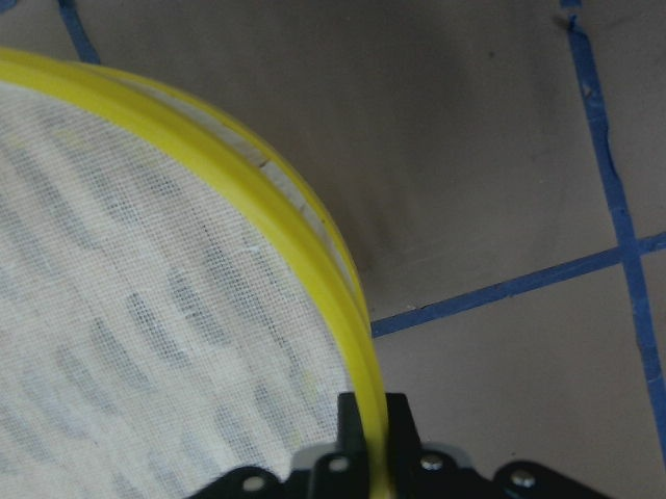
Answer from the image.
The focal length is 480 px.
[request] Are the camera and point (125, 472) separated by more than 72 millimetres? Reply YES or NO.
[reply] YES.
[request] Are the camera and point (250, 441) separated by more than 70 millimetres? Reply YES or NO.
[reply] YES.
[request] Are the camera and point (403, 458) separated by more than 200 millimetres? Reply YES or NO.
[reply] NO.
